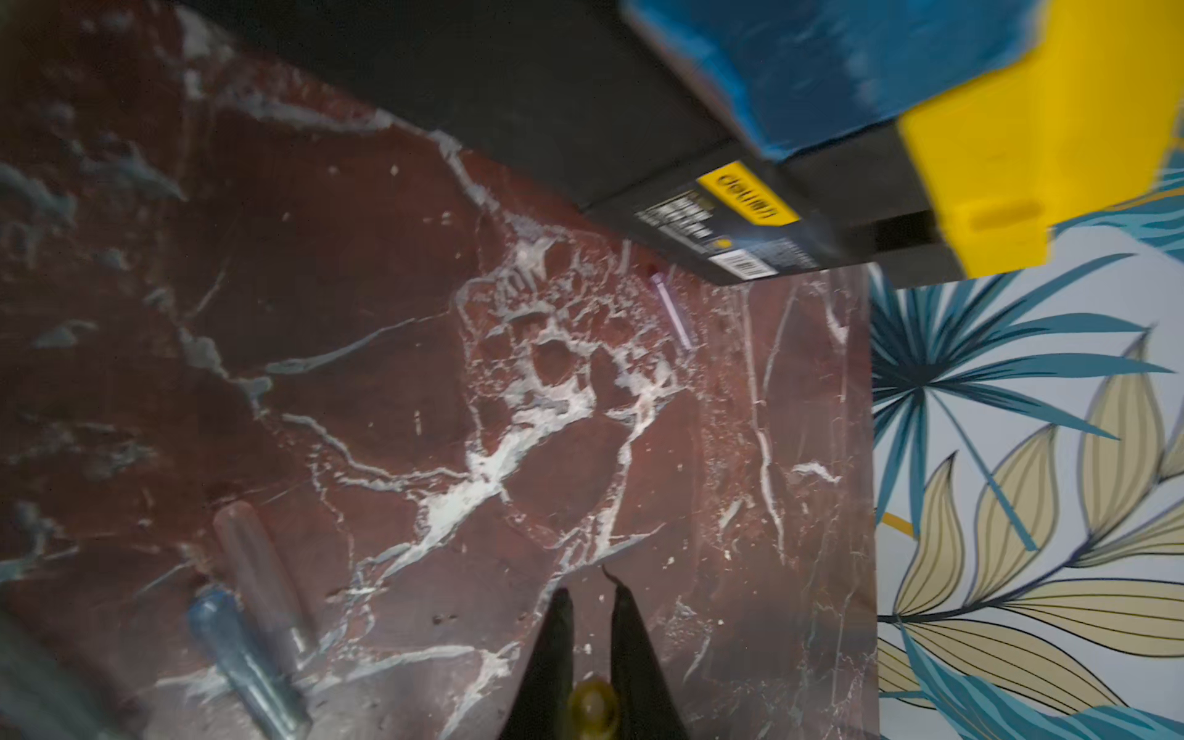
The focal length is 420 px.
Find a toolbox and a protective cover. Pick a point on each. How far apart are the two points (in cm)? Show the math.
Toolbox: at (1000, 127), depth ≈ 9.9 cm
Protective cover: at (255, 575), depth ≈ 11.8 cm
Gap in the image plane ≈ 22.2 cm
Depth gap = 11.8 − 9.9 = 1.9 cm
Total distance = √(gap in the image plane² + depth gap²) = √(22.2² + 1.9²) = 22.3 cm
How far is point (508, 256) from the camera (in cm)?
17.9
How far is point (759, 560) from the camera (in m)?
0.320
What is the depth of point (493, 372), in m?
0.172
